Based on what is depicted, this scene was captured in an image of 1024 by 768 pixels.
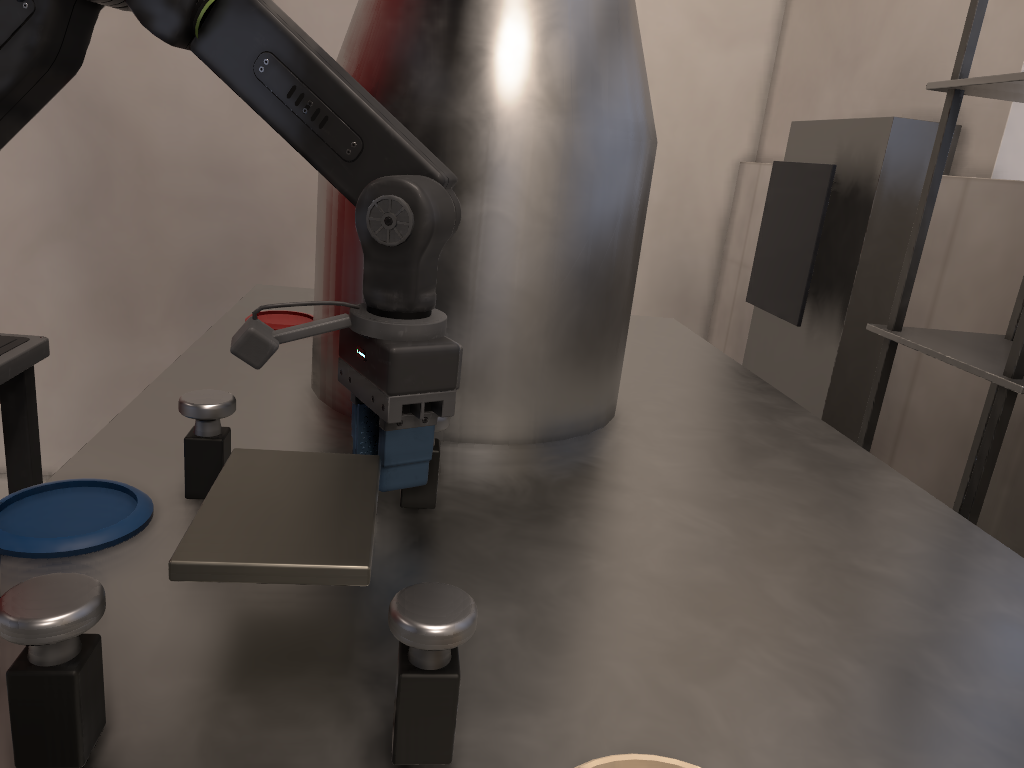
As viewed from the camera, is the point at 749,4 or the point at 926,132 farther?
the point at 749,4

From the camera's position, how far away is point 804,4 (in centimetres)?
218.9

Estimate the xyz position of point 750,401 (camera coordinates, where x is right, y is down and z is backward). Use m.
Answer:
(0.308, 0.023, -0.988)

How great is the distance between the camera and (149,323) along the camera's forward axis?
235.4cm

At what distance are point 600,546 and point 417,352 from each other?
20.2cm

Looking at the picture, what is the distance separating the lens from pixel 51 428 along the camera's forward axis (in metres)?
2.41

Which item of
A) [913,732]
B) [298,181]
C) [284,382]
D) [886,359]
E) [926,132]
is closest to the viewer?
[913,732]

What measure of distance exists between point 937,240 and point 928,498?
0.97m

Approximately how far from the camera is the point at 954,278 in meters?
1.45

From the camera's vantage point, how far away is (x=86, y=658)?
327 millimetres

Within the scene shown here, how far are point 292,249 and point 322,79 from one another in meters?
1.88

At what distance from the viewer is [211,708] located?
374 millimetres

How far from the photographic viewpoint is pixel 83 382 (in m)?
2.38

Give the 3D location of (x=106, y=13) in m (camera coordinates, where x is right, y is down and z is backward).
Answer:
(-1.108, -1.013, -2.090)

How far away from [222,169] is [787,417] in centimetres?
189.1

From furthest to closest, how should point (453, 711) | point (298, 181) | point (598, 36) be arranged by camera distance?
point (298, 181)
point (598, 36)
point (453, 711)

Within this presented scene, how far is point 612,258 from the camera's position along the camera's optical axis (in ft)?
2.46

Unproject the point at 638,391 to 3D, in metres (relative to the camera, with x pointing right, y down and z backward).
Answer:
(0.161, 0.010, -0.976)

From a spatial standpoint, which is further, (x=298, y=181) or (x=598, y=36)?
(x=298, y=181)

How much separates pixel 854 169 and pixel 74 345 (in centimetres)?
221.8

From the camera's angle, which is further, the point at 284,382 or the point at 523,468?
the point at 284,382

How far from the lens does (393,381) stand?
0.51 m

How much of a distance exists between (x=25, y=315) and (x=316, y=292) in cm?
195.4
